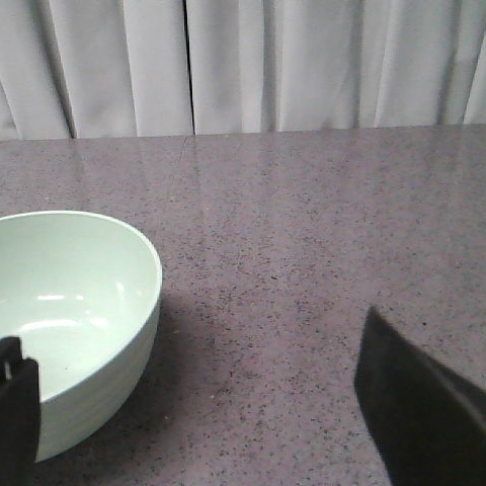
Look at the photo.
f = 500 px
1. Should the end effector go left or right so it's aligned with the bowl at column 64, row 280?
left
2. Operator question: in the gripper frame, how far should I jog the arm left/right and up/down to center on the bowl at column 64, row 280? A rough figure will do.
left by 0.10 m and down by 0.11 m
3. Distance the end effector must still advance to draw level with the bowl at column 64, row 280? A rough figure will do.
~0.27 m
